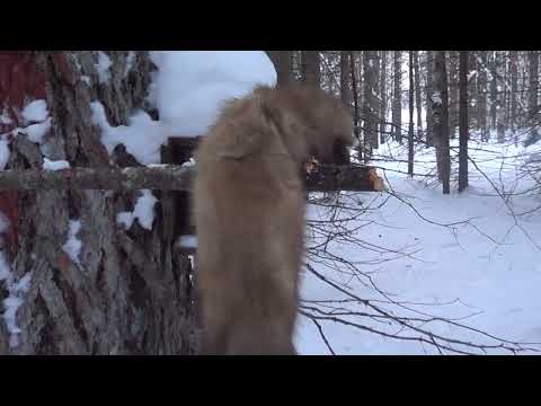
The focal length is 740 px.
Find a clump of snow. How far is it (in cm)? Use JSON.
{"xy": [204, 85], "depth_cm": 130.2}
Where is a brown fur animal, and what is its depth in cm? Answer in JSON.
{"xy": [257, 214], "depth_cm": 85.1}
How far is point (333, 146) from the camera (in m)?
0.887
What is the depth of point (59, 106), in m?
1.273
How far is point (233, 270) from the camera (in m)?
0.856
